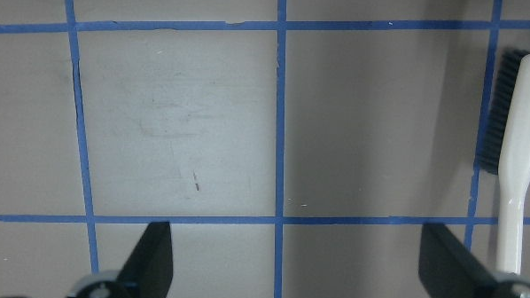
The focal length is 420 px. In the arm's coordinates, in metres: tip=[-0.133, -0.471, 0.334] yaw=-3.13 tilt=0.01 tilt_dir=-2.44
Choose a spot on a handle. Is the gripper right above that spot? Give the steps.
Handle: at (523, 129)
Spot straight below the gripper: (280, 108)
Offset right in the picture ≈ 0.255 m
Offset up in the picture ≈ -0.017 m
Picture right, in the arm's axes = (cos(yaw), sin(yaw)) = (cos(-3.13), sin(-3.13)) = (-1.000, -0.012)
Picture up, in the arm's axes = (-sin(yaw), cos(yaw)) = (0.012, -1.000)
Move = offset right × picture right + offset up × picture up = 0.255 × (-1.000, -0.012) + (-0.017) × (0.012, -1.000) = (-0.255, 0.014) m
Target = tip + move = (-0.133, -0.471) + (-0.255, 0.014) = (-0.388, -0.457) m
Length of the move = √((-0.255)² + 0.014²) = 0.255 m
Lined up (within 0.02 m)? 0.255 ≥ 0.02, so no
